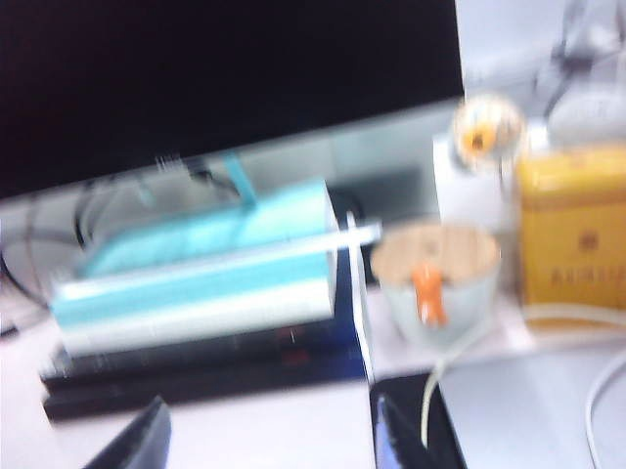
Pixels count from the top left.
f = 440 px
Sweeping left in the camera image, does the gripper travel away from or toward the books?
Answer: toward
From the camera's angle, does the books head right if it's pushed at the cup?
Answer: yes
